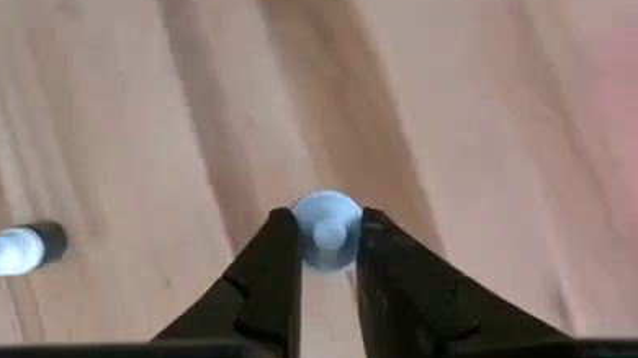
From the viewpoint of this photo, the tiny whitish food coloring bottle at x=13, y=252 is 188 mm away.
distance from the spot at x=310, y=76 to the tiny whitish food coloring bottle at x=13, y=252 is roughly 137 mm
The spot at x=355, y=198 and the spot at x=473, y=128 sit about 60 mm from each other.
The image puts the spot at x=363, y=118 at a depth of 233 mm.
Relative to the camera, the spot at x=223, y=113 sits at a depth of 229 mm.
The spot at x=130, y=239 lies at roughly 227 mm from the camera.
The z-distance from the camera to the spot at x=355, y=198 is 233 mm.
